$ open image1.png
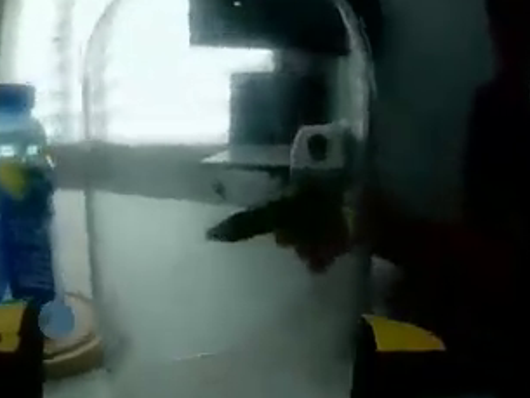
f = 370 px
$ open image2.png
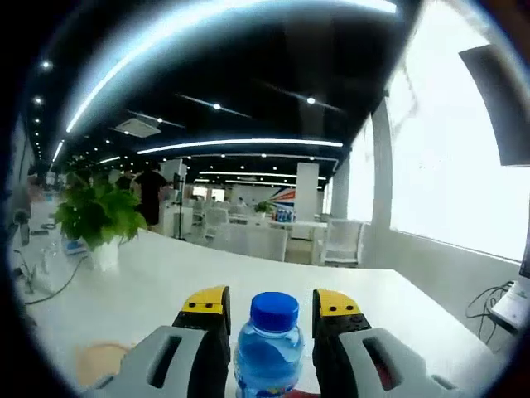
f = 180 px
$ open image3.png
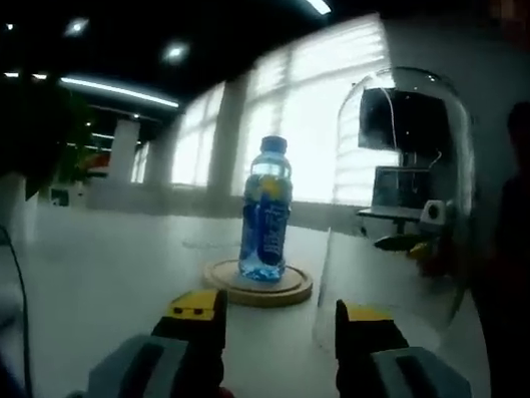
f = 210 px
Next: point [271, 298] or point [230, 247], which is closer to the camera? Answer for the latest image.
point [271, 298]
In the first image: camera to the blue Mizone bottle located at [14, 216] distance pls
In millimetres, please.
233 millimetres
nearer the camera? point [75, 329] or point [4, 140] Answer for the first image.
point [4, 140]
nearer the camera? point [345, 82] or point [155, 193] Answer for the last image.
point [155, 193]
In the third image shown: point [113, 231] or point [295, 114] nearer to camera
point [113, 231]
